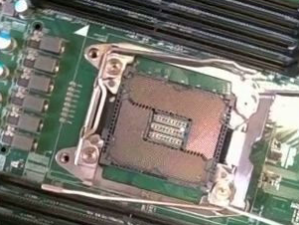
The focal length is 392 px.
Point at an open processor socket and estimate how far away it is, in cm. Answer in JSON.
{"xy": [163, 124], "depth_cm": 20.2}
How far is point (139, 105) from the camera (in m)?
0.201
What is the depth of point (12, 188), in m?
0.200
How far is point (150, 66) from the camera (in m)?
0.203
